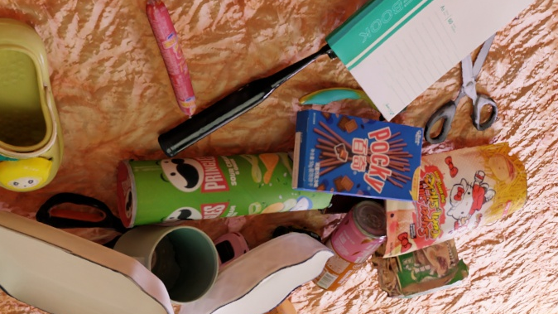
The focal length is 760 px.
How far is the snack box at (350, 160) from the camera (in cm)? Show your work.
Edge pixels: (294, 148), (420, 162)
Real span across the view ≈ 13.8 cm
Apparent span = √((420 − 294)² + (162 − 148)²) = 127 px
Depth = focal length × real span ÷ apparent span = 760 × 13.8 ÷ 127 = 82.6 cm
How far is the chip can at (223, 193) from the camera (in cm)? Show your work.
Edge pixels: (118, 211), (330, 193)
Real span across the view ≈ 23.2 cm
Apparent span = √((330 − 118)² + (211 − 193)²) = 213 px
Depth = focal length × real span ÷ apparent span = 760 × 23.2 ÷ 213 = 82.8 cm
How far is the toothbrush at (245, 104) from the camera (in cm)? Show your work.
Edge pixels: (161, 149), (329, 47)
Real span across the view ≈ 19.8 cm
Apparent span = √((329 − 161)² + (149 − 47)²) = 197 px
Depth = focal length × real span ÷ apparent span = 760 × 19.8 ÷ 197 = 76.4 cm
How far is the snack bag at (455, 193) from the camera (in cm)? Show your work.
Edge pixels: (386, 214), (525, 169)
Real span across the view ≈ 18.0 cm
Apparent span = √((525 − 386)² + (214 − 169)²) = 146 px
Depth = focal length × real span ÷ apparent span = 760 × 18.0 ÷ 146 = 93.7 cm
